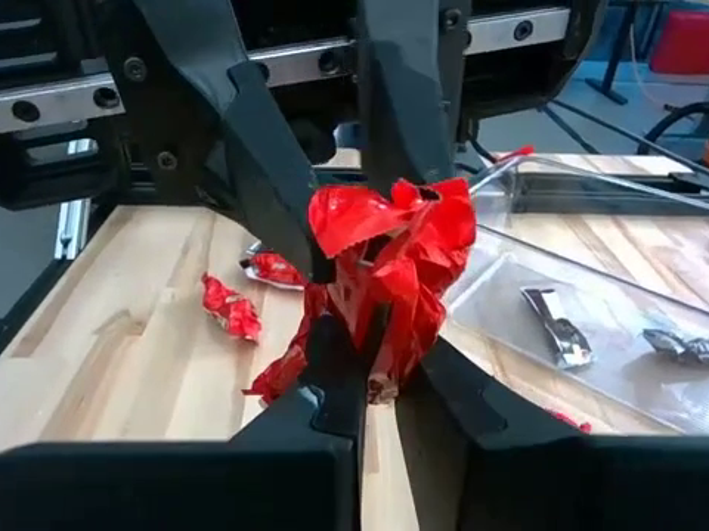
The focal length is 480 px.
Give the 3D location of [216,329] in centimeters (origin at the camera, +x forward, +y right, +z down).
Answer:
(38.1, -11.0, 5.1)

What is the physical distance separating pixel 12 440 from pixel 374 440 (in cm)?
22.3

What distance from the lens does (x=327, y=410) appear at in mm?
66

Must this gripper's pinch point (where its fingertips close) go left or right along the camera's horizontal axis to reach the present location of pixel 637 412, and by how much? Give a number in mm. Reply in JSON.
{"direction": "right", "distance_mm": 185}

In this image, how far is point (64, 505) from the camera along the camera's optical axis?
3.6 centimetres

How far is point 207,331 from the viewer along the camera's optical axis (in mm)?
379

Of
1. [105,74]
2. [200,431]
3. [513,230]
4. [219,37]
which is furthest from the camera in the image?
[513,230]

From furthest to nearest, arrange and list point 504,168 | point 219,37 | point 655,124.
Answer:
1. point 655,124
2. point 504,168
3. point 219,37

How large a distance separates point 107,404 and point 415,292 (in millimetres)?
309

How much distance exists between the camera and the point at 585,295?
438 mm

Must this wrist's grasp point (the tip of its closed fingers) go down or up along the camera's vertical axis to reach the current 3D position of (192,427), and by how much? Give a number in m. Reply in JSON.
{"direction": "down", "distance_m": 0.085}

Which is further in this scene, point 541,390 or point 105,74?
point 541,390

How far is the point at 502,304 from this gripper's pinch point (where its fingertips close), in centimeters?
33.2

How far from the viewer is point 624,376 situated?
358mm

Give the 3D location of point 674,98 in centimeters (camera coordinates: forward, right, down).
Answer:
(367.0, 241.7, -126.9)

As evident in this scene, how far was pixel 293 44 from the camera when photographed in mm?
132

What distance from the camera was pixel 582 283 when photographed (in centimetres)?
45.3

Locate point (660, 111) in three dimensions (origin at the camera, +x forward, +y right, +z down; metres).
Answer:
(3.396, 2.143, -1.081)

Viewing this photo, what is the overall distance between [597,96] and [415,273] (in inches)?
166.67

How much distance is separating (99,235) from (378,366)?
1.599 ft

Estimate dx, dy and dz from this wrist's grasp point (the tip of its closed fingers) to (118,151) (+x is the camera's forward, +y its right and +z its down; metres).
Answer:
(0.036, -0.080, -0.053)

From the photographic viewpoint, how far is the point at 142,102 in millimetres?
112

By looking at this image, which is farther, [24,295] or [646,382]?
[24,295]

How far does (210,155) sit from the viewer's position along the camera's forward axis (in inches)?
4.65

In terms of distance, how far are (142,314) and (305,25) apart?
0.322 m

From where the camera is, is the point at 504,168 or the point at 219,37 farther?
the point at 504,168

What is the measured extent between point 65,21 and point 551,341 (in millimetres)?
362
